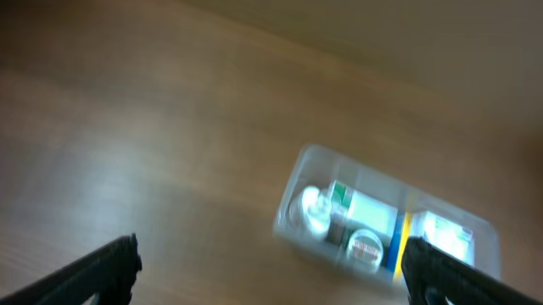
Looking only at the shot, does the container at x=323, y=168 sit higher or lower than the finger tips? Higher.
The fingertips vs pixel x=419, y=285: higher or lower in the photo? Higher.
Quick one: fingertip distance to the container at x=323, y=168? 0.417m.
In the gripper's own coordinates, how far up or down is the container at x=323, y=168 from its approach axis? Down 0.174m.
